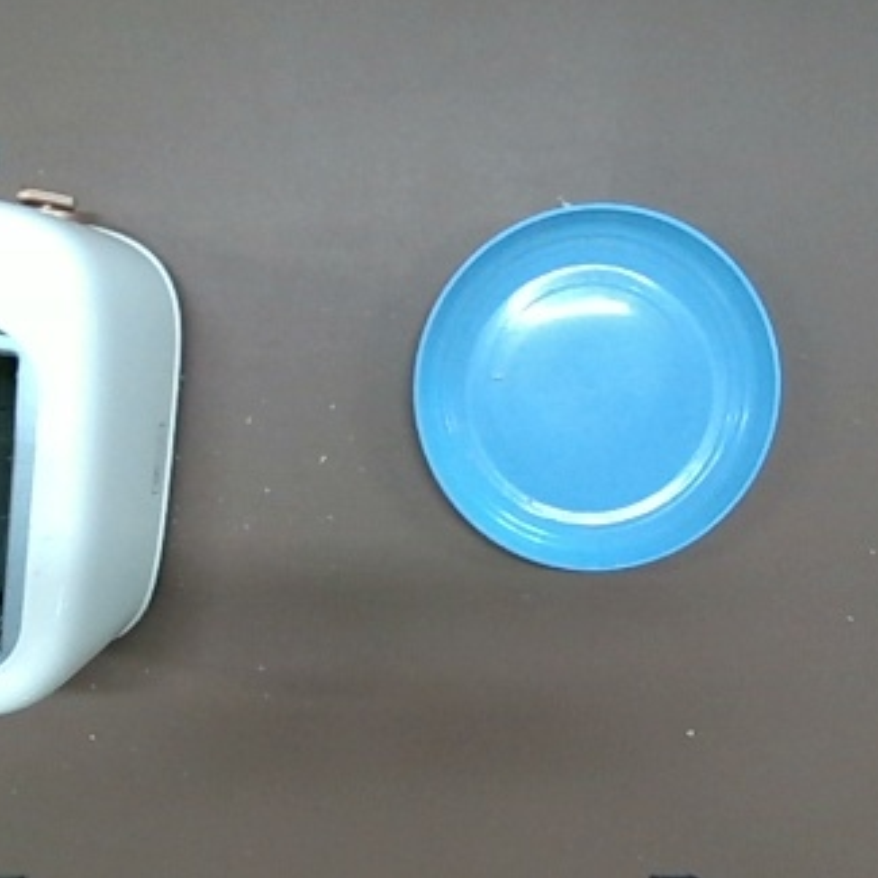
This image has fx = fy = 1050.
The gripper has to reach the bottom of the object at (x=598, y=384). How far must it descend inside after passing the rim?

2 centimetres

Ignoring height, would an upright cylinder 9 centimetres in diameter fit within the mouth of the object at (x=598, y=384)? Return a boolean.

true

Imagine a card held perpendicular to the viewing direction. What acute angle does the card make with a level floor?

5°

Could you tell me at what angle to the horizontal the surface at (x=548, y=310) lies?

4°

